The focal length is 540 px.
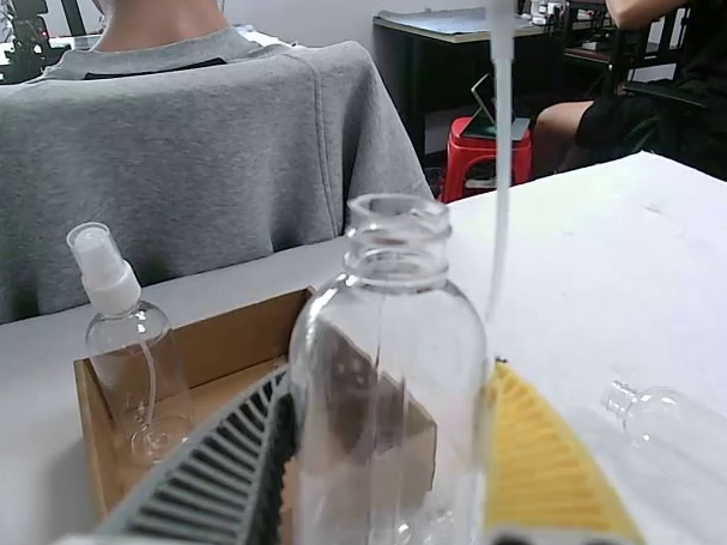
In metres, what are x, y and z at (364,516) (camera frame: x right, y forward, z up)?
(0.000, 0.119, -0.054)

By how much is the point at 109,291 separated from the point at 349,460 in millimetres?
221

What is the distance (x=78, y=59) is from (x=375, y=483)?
0.59 meters

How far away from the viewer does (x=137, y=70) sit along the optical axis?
562 mm

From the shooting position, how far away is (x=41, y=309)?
501 millimetres

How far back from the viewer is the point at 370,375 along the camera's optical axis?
0.11 metres

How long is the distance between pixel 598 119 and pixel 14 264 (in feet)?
4.78

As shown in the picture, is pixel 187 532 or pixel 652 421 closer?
pixel 187 532

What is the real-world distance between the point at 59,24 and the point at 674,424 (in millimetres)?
1690

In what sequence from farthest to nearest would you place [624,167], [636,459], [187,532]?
[624,167], [636,459], [187,532]

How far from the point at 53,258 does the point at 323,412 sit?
0.45 m

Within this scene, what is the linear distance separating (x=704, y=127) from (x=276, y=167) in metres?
1.25

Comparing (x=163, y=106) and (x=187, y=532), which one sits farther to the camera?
(x=163, y=106)

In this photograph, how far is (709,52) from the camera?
4.329ft

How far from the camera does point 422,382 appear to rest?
11.0 cm

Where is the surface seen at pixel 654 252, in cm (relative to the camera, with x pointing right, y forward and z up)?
(30.1, 56.2, 2.1)

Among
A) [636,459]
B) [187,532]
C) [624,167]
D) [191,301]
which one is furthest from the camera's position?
[624,167]

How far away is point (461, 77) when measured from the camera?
2.22m

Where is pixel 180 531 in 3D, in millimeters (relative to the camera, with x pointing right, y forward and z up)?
(-28, 82, -39)

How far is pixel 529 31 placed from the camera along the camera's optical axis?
6.454ft

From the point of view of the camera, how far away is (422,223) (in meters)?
0.11

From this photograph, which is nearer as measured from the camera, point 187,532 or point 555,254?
point 187,532

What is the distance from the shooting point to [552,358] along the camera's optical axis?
436 millimetres
